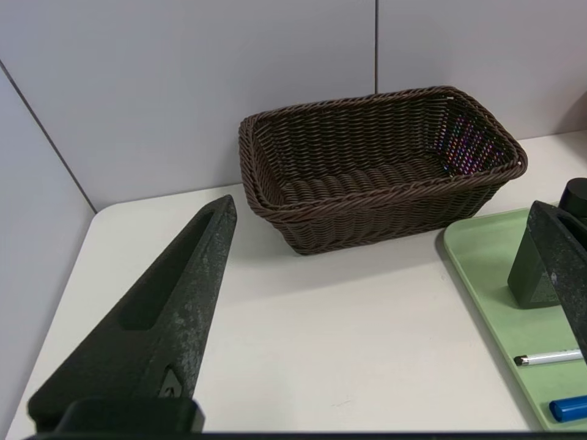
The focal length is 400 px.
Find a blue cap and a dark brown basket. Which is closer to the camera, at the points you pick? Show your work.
Blue cap: pixel (580, 407), depth ~ 30.3 cm
Dark brown basket: pixel (373, 167), depth ~ 56.3 cm
Comparison: 30.3 < 56.3
Closer to the camera: blue cap
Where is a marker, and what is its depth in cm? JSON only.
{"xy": [569, 355], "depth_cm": 34.4}
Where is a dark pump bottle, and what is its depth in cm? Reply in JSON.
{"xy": [586, 193], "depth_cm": 30.6}
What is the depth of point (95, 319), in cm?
40.4
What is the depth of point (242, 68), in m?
0.458
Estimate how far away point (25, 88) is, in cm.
42.1
